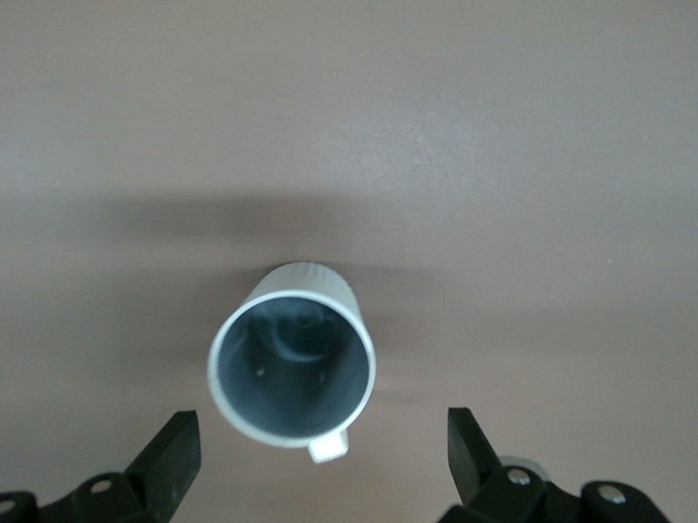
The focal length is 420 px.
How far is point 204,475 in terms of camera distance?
32.3 cm

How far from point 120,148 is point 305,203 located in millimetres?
126

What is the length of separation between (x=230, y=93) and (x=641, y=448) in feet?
1.332

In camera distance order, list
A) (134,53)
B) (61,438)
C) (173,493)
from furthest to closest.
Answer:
(61,438), (134,53), (173,493)

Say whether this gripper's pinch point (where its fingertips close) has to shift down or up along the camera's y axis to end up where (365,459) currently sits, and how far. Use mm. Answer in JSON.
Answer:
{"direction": "down", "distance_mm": 92}

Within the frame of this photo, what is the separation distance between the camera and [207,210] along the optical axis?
285mm

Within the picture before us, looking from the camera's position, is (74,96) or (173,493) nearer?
(173,493)

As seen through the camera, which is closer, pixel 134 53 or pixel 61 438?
pixel 134 53

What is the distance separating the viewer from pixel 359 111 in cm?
27.6

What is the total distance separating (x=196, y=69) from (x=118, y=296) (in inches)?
6.43

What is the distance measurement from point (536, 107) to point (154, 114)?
0.823 feet

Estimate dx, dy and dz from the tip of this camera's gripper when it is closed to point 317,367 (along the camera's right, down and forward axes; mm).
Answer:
(-12, 11, 122)

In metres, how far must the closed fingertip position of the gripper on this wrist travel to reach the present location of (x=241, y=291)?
0.154

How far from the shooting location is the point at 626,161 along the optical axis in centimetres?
28.8

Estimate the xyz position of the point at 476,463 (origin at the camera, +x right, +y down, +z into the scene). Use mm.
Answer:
(34, 55, 114)

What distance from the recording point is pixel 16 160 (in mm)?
274

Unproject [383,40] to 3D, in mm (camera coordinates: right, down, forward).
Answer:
(20, -142, 268)

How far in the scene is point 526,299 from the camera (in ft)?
1.000

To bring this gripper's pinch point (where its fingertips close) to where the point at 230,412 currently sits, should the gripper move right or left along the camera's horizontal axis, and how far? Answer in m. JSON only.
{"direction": "left", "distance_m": 0.050}

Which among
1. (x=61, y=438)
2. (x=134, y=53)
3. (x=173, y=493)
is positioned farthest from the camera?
(x=61, y=438)

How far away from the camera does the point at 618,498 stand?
0.302 feet

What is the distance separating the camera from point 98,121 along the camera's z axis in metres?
0.271

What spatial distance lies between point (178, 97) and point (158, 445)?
0.224m

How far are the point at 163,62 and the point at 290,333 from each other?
195 millimetres

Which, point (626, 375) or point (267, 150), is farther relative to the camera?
point (626, 375)

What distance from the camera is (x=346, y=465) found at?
326 mm

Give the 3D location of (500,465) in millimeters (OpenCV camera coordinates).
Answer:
(40, 55, 114)
